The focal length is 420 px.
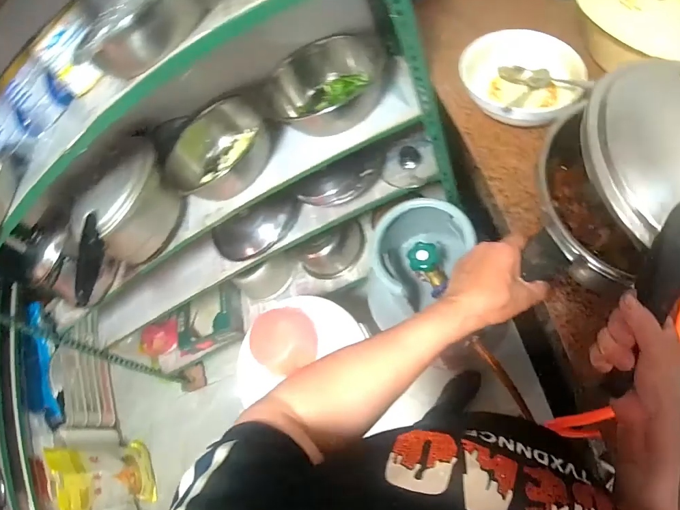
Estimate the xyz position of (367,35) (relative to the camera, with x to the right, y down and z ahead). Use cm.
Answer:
(3.1, -49.9, 86.7)

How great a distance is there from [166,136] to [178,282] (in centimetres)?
48.9

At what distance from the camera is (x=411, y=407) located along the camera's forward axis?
1260mm

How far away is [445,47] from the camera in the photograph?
27.94 inches

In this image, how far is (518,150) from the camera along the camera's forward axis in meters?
0.621

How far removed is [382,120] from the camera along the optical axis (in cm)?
88.4

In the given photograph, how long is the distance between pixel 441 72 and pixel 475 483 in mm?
690

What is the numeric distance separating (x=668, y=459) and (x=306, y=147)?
851 mm

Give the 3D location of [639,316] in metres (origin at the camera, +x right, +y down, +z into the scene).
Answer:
(0.224, 0.042, 0.258)

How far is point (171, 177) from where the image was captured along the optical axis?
92.9cm

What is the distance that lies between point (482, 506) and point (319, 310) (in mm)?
980

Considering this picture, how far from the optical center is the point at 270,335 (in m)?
1.038

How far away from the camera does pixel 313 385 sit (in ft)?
1.127

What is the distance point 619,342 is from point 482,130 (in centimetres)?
46.2

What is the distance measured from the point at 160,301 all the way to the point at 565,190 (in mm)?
1165

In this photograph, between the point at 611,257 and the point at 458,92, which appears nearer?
the point at 611,257

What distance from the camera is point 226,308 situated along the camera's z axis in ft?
4.396

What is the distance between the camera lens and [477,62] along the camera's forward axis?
62.1 centimetres

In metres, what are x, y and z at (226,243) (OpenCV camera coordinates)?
(-0.324, -0.039, 1.167)
